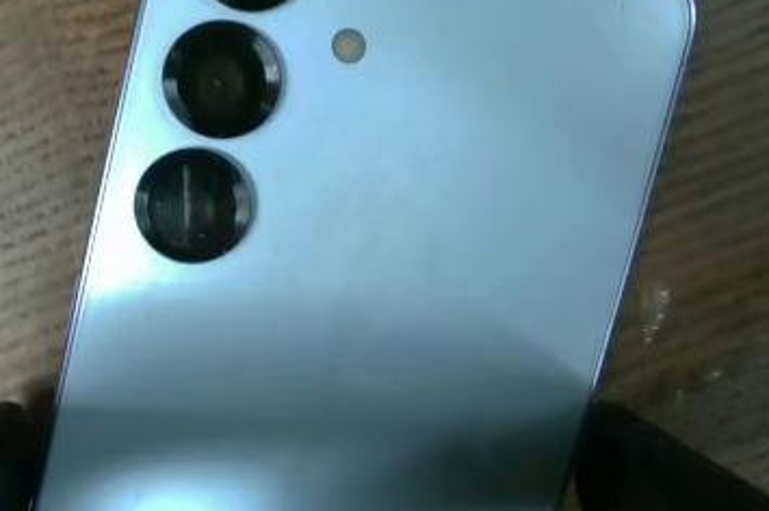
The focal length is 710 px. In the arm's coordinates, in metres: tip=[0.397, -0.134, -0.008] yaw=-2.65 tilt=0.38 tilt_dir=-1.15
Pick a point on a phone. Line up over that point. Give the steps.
Phone: at (356, 234)
Going straight down, the gripper lands at: (306, 440)
Gap right in the image ≈ 0.006 m
Gap up in the image ≈ 0.028 m
Image right, in the arm's axes = (cos(yaw), sin(yaw)) = (cos(-2.65), sin(-2.65)) = (-0.882, -0.472)
Image up, in the arm's axes = (-sin(yaw), cos(yaw)) = (0.472, -0.882)
Move = gap right × image right + gap up × image up = 0.006 × (-0.882, -0.472) + 0.028 × (0.472, -0.882) = (0.008, -0.028) m
New position = tip + move = (0.397, -0.134) + (0.008, -0.028) = (0.405, -0.162) m
Length of the move = √(0.008² + (-0.028)²) = 0.029 m
Lined up already (within 0.02 m)? 0.029 ≥ 0.02, so no
